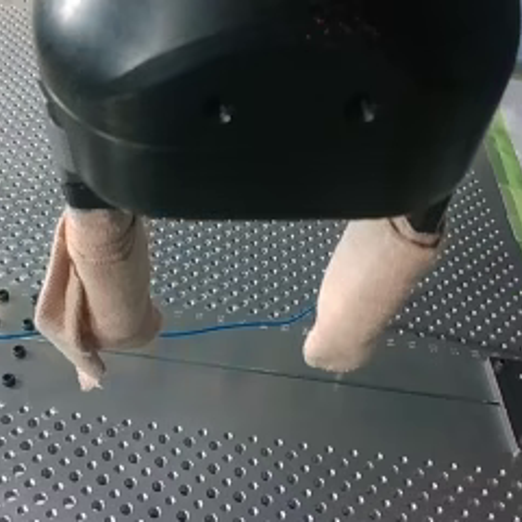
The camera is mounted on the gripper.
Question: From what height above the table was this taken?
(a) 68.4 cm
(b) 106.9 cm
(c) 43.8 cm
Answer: (c)

